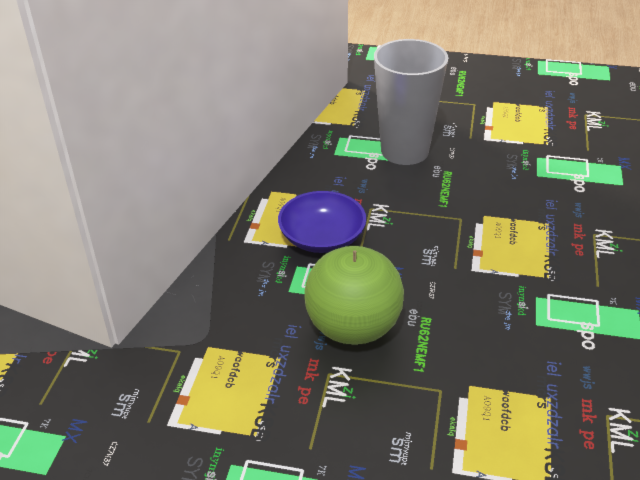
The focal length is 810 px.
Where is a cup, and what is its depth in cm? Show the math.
Location: (408, 97)
Edges: (411, 39), (411, 164)
Size in the image = 164 - 39 = 125 px
Actual size ≈ 12.9 cm
Distance = focal length × actual size / size in the image = 810 × 12.9 / 125 = 83.6 cm
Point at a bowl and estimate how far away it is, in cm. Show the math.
Location: (321, 221)
Edges: (278, 222), (365, 222)
Size in the image = 365 - 278 = 87 px
Actual size ≈ 8.2 cm
Distance = focal length × actual size / size in the image = 810 × 8.2 / 87 = 76.3 cm
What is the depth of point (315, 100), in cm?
92.2
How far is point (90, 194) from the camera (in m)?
0.589
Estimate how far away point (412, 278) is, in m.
0.736
